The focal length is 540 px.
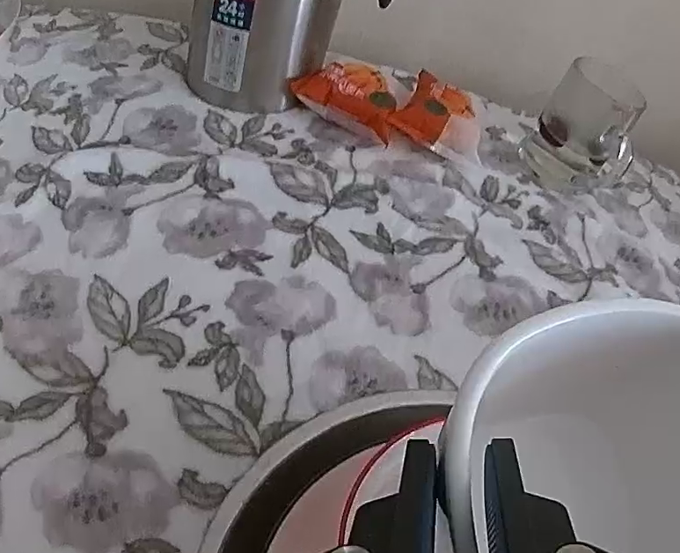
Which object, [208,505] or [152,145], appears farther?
[152,145]

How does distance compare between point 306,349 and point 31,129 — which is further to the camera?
point 31,129

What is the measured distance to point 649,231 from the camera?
48.1 centimetres

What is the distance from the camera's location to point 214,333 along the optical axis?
1.046ft

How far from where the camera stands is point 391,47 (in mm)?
558

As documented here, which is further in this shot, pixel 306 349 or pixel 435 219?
pixel 435 219

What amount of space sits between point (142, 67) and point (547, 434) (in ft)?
1.56

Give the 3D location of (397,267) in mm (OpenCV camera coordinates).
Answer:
(40, -6, 379)

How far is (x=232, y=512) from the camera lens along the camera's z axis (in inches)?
7.78

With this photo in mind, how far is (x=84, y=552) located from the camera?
226mm

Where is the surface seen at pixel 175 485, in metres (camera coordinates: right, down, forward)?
(-0.090, 0.105, 0.259)

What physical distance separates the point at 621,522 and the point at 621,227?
385 millimetres

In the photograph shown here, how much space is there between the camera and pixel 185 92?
0.46 meters

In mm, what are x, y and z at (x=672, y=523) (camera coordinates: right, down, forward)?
(107, 82, 140)

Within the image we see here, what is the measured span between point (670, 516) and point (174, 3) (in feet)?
2.06

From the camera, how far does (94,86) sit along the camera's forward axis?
0.44m

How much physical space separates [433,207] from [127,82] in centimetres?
30.2

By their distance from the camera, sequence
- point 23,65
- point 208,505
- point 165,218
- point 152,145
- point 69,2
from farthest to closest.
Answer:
1. point 69,2
2. point 23,65
3. point 152,145
4. point 165,218
5. point 208,505

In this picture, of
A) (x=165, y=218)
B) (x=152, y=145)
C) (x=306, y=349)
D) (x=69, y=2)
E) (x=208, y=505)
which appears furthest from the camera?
(x=69, y=2)

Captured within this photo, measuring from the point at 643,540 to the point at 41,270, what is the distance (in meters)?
0.36

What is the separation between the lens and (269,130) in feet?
1.46

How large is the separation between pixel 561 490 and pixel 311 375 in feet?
0.58

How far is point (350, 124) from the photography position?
45.1 centimetres
